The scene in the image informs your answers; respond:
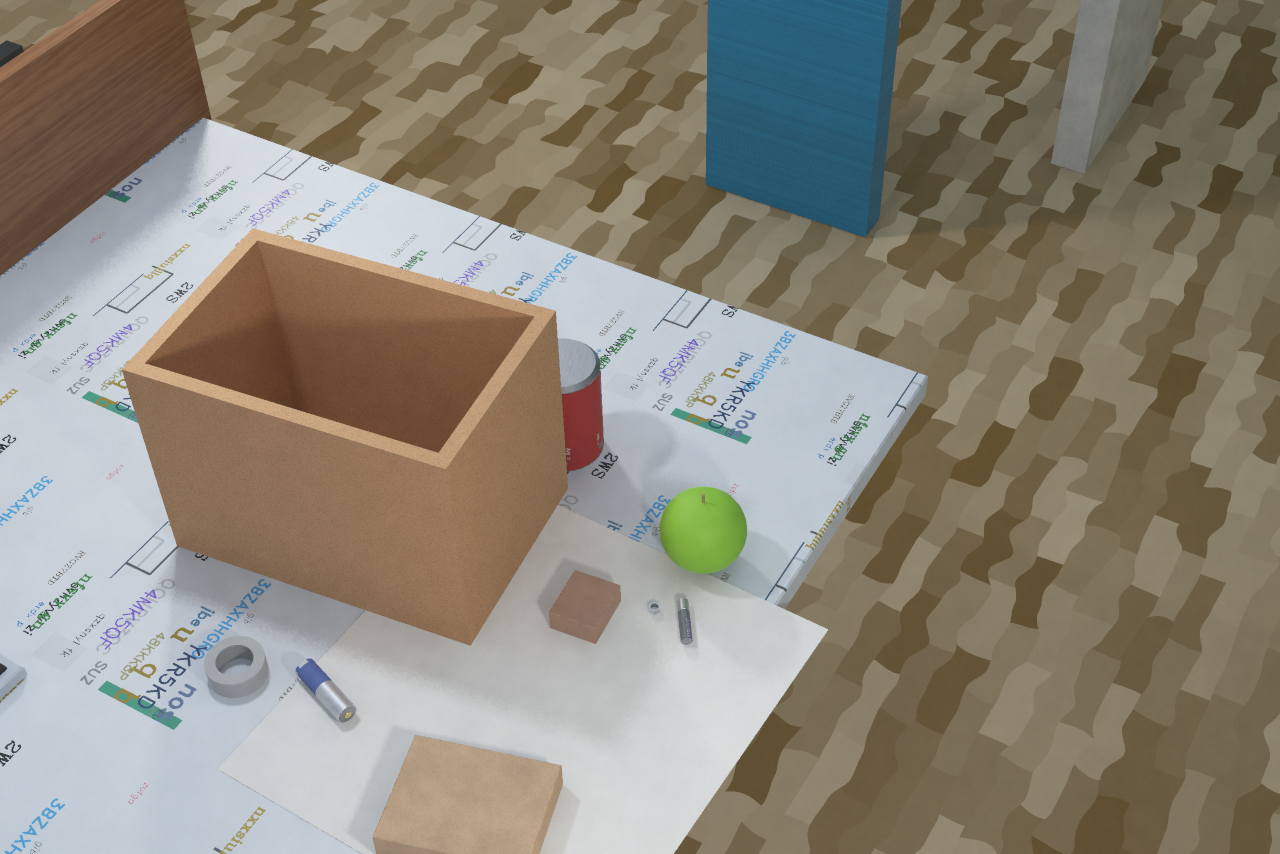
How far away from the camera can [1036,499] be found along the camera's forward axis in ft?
8.337

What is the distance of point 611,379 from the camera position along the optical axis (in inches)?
67.52

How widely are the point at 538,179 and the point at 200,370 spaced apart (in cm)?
167.8

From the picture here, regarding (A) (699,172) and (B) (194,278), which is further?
(A) (699,172)

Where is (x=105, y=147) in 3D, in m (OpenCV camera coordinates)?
(-0.596, -0.312, 1.920)

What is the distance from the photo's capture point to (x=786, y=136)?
2.924m

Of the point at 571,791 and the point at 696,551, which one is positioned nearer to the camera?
the point at 571,791

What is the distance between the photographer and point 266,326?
5.195 feet

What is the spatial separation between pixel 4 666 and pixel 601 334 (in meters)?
0.657

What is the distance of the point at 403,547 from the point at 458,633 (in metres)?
0.103

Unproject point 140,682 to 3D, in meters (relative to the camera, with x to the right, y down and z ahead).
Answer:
(-0.424, 0.217, 1.460)

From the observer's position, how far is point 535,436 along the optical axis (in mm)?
1490

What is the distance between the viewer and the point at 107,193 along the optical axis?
194.6 cm

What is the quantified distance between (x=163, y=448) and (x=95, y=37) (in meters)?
0.607

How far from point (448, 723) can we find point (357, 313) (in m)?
0.378

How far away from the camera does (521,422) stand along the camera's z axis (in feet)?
4.756

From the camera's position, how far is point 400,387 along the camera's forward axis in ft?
5.207

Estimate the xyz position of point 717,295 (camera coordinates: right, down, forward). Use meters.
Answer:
(0.130, -0.220, 2.880)

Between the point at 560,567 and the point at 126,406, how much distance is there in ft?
1.596

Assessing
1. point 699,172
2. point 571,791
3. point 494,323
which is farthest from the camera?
point 699,172

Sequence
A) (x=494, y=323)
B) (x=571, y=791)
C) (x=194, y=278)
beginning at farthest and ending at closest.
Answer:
(x=194, y=278) → (x=494, y=323) → (x=571, y=791)

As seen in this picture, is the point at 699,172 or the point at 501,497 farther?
the point at 699,172

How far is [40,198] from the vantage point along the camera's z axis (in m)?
1.859
